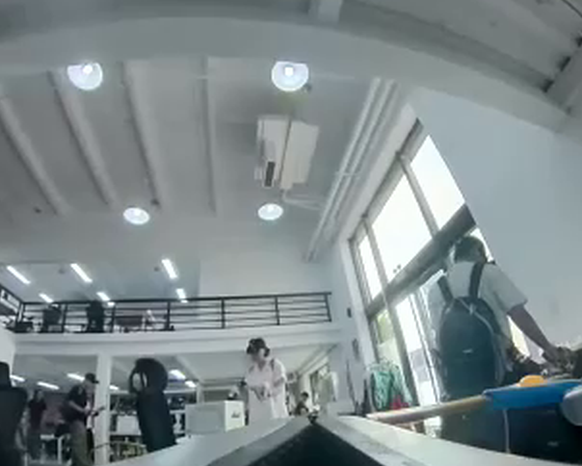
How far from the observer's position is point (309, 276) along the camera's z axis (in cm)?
765.9

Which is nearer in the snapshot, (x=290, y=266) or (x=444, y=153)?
(x=444, y=153)

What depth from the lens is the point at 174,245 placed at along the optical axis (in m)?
7.285

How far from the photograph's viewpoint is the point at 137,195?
7.163 meters

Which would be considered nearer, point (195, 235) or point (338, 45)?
point (338, 45)

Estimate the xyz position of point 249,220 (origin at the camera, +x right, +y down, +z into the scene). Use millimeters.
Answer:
(-1139, -354, 8088)

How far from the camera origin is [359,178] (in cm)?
575.8

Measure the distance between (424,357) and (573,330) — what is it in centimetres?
287.1

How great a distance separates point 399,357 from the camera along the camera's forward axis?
15.700 feet

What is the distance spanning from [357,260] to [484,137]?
4348 mm

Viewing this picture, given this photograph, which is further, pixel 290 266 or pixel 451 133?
pixel 290 266

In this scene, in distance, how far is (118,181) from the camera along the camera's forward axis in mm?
6720

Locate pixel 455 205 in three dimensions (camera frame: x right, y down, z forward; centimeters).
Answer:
(224.3, -43.1, 369.6)

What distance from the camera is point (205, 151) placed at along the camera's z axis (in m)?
6.450

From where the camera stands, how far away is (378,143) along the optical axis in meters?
5.038

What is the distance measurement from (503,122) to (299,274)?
590.4 cm

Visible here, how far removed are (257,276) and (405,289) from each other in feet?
12.656

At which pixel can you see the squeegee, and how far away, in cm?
(540,395), 18.1 cm
